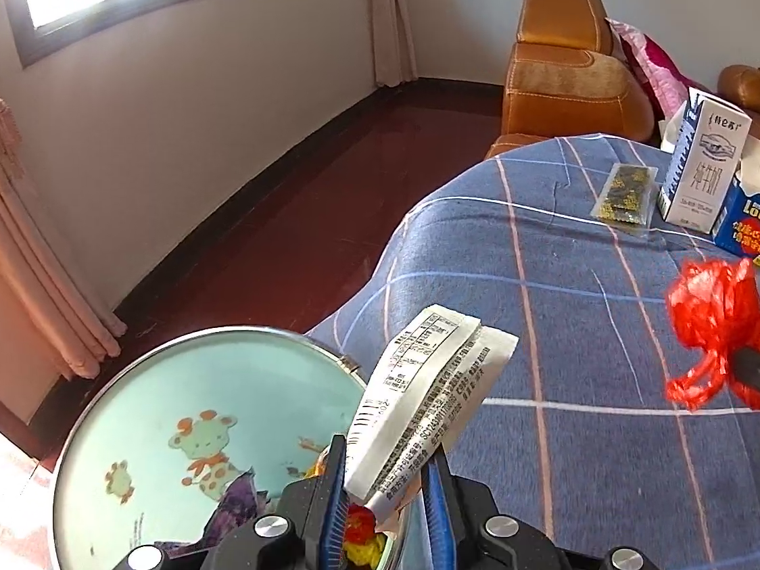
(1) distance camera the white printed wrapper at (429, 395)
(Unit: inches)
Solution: 4.6 in.
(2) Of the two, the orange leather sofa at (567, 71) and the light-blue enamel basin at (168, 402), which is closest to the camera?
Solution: The light-blue enamel basin.
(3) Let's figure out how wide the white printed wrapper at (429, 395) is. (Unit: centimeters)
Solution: 3.1 cm.
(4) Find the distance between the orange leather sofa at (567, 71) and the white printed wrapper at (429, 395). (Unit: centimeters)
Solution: 115.0 cm.
